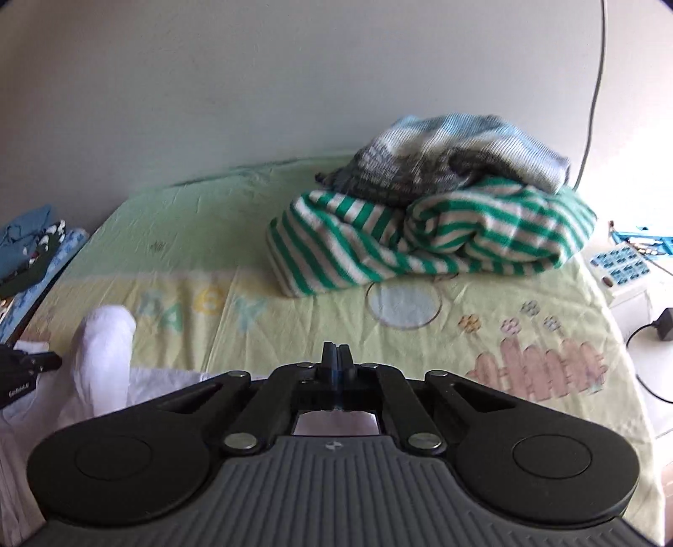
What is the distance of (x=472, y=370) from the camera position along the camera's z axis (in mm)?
209

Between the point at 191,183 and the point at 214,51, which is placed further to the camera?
the point at 191,183

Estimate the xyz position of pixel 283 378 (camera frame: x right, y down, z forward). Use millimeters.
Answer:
(-15, 31, 87)

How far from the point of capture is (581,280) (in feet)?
0.799

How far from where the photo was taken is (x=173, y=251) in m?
0.385

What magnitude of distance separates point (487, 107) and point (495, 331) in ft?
1.294

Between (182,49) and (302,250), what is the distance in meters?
0.432

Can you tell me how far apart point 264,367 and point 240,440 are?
0.625ft

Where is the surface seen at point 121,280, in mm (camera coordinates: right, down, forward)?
(-295, 10, 356)

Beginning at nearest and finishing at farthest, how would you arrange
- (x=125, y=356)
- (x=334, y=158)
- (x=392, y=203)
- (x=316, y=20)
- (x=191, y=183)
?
(x=125, y=356) < (x=392, y=203) < (x=316, y=20) < (x=334, y=158) < (x=191, y=183)

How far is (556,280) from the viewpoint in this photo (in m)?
0.251

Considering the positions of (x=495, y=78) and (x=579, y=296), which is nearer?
(x=579, y=296)

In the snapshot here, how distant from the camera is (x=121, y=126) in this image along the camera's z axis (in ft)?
1.542

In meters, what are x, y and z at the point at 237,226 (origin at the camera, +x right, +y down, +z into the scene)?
(-0.133, -0.063, 0.400)

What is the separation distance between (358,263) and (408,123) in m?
0.209

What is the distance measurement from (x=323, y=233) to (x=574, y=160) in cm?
53.7

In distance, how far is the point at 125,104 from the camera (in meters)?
0.439

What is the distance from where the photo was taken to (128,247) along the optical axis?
41.8cm

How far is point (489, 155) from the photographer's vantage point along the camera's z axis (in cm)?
25.1

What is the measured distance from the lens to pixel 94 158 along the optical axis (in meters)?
0.515

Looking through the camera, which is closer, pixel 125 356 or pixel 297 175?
pixel 125 356

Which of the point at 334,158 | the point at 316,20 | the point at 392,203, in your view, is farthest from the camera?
the point at 334,158

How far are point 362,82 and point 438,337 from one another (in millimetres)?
397
